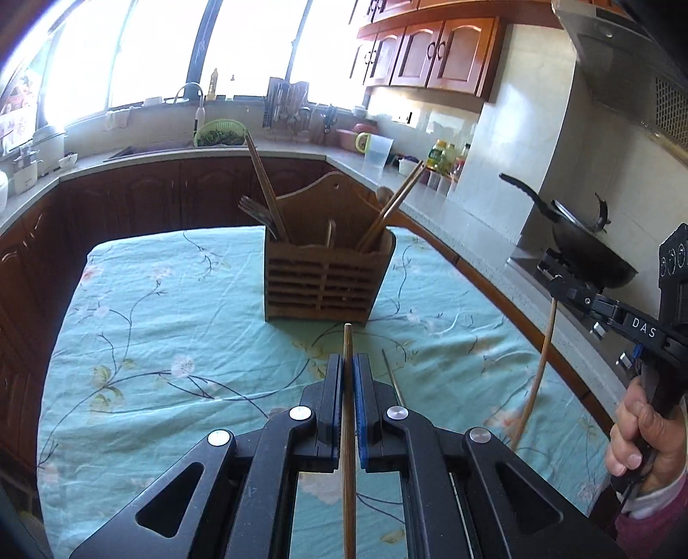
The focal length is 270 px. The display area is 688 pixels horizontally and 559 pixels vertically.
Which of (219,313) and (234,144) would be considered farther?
(234,144)

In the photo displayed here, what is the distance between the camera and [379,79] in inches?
49.44

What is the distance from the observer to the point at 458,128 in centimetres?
107.5

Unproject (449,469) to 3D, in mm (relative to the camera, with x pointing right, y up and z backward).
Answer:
(31, -53, -64)

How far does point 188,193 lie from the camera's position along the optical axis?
3.564 ft

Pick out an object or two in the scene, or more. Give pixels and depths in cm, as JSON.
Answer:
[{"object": "holder", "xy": [329, 280], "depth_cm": 33.7}, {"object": "chopstick", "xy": [347, 430], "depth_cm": 9.9}, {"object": "floral cloth", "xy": [151, 344], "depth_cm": 27.3}]

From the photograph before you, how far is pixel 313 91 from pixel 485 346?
2.09 metres

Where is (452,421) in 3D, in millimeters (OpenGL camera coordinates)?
(134, -160, -294)

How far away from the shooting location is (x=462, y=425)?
28.9 cm

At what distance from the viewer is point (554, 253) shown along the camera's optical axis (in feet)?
2.00

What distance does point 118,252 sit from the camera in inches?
15.00

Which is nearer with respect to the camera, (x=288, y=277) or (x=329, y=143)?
(x=288, y=277)

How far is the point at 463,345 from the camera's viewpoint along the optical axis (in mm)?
406

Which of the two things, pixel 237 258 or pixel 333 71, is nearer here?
pixel 237 258

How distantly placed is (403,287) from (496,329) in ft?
0.68

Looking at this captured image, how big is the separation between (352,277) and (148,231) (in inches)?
51.72

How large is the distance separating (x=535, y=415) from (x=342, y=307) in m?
0.31

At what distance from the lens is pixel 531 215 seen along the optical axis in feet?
2.35
